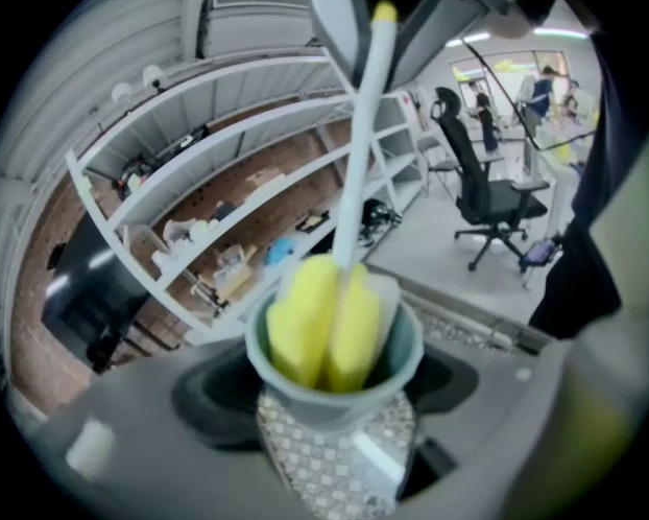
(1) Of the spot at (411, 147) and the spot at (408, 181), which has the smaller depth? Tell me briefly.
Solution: The spot at (411, 147), by the look of it.
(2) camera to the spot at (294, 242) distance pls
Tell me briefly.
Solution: 111 cm or so.
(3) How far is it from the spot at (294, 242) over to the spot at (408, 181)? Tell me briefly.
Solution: roughly 210 cm
